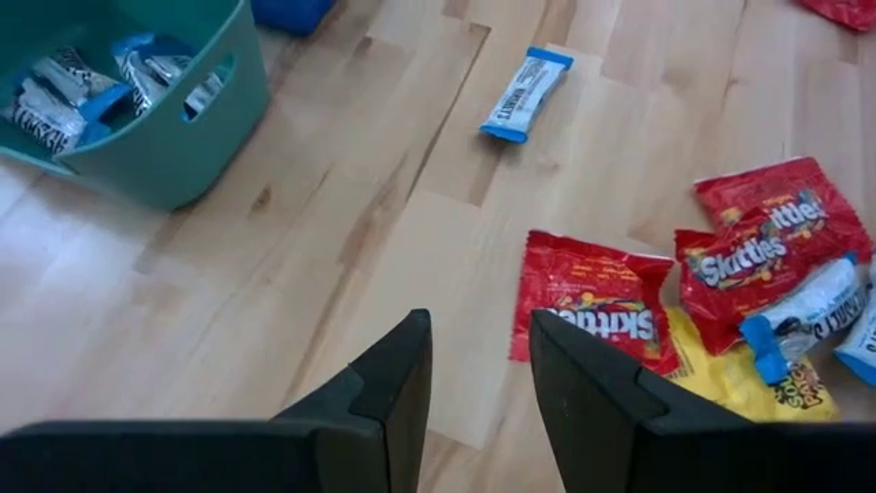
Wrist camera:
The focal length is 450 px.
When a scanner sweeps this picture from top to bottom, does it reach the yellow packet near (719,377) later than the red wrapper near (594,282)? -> yes
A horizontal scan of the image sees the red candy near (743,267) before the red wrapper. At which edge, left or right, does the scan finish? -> left
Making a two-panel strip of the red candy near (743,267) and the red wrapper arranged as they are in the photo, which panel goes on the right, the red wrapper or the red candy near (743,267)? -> the red candy
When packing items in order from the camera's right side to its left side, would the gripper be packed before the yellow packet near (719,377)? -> no
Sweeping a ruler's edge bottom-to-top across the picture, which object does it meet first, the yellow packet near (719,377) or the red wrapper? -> the yellow packet
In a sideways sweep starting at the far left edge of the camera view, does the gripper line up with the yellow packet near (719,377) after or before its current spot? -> after
